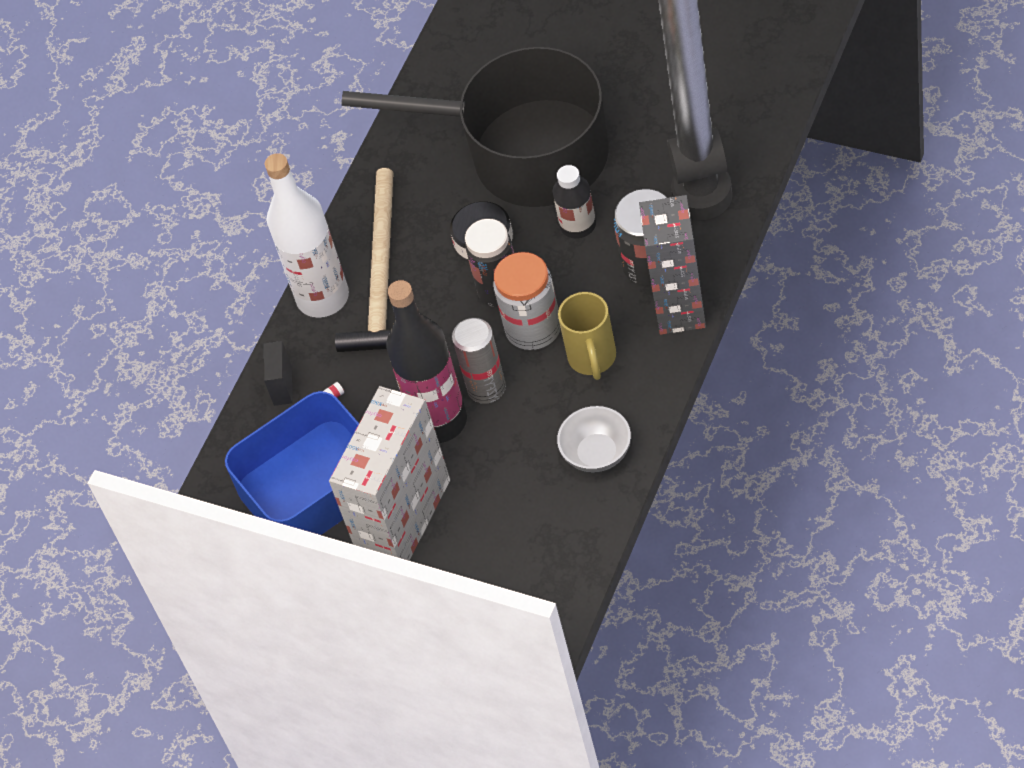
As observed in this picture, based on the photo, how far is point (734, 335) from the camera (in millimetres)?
4373

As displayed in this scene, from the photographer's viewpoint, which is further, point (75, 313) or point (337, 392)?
point (75, 313)

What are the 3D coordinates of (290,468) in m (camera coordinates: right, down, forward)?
(-0.297, 0.113, 3.539)

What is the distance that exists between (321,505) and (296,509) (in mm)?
79

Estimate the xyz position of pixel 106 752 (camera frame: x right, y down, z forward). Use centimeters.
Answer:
(-63.2, 57.4, 411.0)

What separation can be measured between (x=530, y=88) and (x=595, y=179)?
0.18m

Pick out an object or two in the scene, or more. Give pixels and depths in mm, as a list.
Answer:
- box (391, 475): 3297 mm

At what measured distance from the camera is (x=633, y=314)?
360.1cm

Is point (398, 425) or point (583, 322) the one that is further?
point (583, 322)

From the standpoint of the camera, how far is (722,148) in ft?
11.76

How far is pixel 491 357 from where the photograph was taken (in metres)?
3.48

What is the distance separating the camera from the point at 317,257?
3568 millimetres

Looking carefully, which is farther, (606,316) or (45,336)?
(45,336)

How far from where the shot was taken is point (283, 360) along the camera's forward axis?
3.57 m

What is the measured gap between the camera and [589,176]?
3.72 m

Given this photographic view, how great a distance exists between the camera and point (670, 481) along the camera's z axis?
4235 millimetres

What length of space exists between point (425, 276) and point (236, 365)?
878mm

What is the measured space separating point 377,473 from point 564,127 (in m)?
0.74
